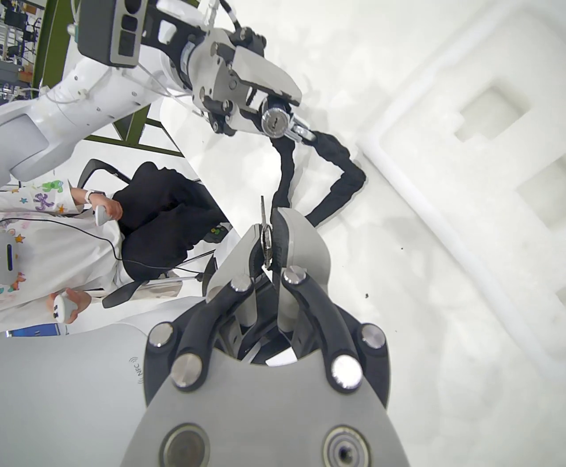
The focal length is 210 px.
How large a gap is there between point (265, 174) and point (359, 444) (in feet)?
1.165

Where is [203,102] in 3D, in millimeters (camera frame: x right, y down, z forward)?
(-69, -118, 197)

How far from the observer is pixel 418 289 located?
0.255 metres

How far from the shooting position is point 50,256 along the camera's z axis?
1.989 ft

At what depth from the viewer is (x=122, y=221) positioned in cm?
79.5

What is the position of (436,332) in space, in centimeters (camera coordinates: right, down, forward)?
(19.9, 13.2, 24.7)

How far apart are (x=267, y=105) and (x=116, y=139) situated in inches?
39.64

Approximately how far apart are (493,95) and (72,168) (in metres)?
3.663

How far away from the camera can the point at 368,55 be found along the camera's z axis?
0.827 feet

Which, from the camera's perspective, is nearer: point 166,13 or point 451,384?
point 166,13

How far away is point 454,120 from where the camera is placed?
7.42 inches

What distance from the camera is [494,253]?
0.181 m

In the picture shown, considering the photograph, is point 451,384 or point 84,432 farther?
point 451,384

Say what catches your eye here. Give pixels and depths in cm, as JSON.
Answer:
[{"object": "keyhole", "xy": [275, 120], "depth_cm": 15.9}]

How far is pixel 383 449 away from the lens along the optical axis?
0.043m

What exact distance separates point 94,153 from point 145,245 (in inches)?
91.52

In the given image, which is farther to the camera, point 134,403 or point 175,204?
point 175,204

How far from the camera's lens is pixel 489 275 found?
0.184 meters
